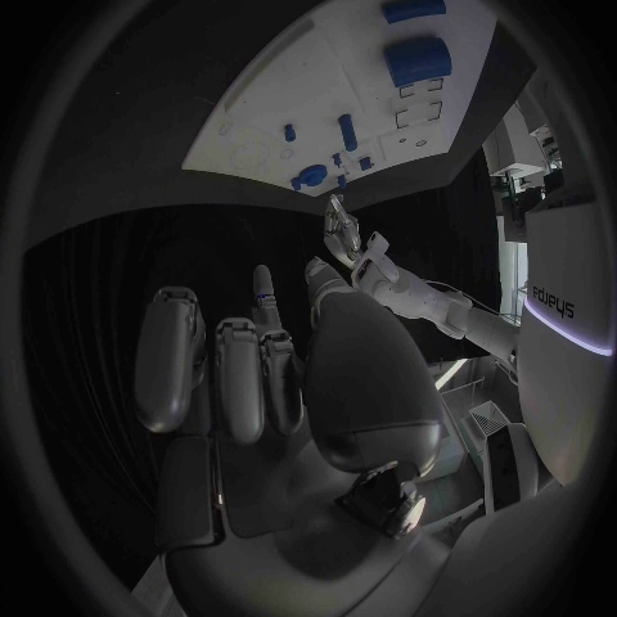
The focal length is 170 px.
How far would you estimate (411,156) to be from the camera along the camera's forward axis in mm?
288

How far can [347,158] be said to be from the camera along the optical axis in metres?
0.298

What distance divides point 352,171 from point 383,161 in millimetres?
77

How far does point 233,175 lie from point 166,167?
0.377 feet

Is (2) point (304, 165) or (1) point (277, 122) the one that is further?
(2) point (304, 165)

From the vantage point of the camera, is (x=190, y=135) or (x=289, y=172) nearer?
(x=190, y=135)

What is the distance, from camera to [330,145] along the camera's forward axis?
24.8cm

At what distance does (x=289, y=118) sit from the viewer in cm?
15.5

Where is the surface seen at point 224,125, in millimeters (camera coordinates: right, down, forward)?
(-93, -169, 145)

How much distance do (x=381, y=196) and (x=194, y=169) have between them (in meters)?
0.664

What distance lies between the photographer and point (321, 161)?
295 millimetres

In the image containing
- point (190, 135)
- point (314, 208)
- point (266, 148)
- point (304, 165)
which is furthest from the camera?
point (314, 208)

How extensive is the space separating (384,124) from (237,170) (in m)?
0.251

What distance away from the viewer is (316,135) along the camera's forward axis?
0.198m

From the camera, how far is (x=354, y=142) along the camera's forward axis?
170mm

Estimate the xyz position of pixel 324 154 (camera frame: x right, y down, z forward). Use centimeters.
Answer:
(3.7, -22.8, 27.4)

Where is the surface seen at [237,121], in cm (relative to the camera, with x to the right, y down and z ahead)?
(-7.9, -17.3, 14.8)

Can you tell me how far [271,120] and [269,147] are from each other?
0.236 ft

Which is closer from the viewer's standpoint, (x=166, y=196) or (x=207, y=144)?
(x=207, y=144)

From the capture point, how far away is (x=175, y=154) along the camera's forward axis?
15.6 cm

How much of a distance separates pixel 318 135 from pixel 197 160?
0.173 metres

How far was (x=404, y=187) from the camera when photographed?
52.0 cm

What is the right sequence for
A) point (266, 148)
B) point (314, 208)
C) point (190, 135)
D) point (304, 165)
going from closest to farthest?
point (190, 135) → point (266, 148) → point (304, 165) → point (314, 208)
